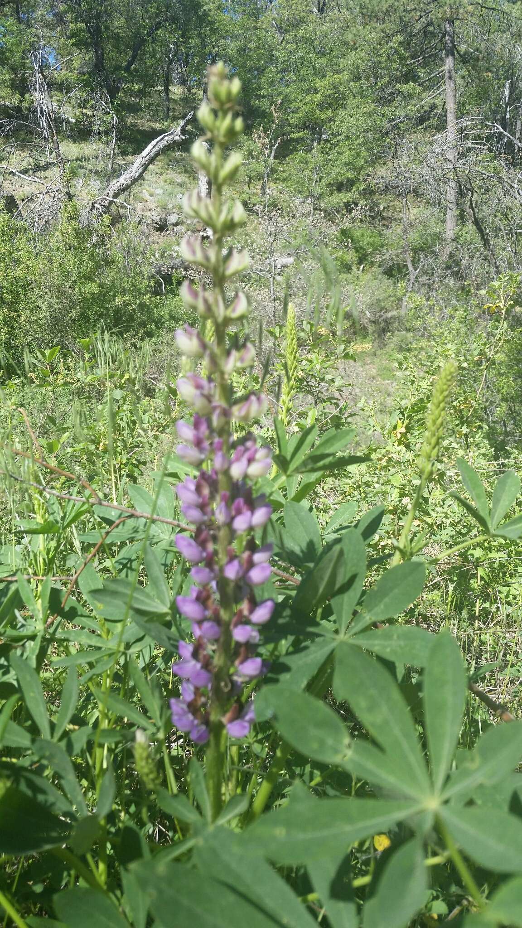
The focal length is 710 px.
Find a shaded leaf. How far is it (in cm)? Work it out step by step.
Location: (444, 703)
Edges: (437, 790), (446, 631)
Size in the image = √((446 - 437)² + (790 - 631)²) = 159 px
True size ≈ 7.1 cm
Depth = focal length · true size / size in the image = 710 · 7.1 / 159 = 31.7 cm
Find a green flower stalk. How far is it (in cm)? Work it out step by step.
Location: (220, 465)
Edges: (215, 816), (220, 64)
Size in the image = √((220 - 215)² + (816 - 64)²) = 752 px
True size ≈ 35.9 cm
Depth = focal length · true size / size in the image = 710 · 35.9 / 752 = 33.9 cm
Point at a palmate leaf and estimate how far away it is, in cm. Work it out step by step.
Location: (321, 828)
Edges: (243, 844), (419, 805)
Size in the image = √((419 - 243)² + (844 - 805)²) = 180 px
True size ≈ 7.0 cm
Depth = focal length · true size / size in the image = 710 · 7.0 / 180 = 27.6 cm
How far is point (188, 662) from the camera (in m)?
0.346
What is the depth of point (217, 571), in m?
0.338
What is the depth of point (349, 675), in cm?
31.3
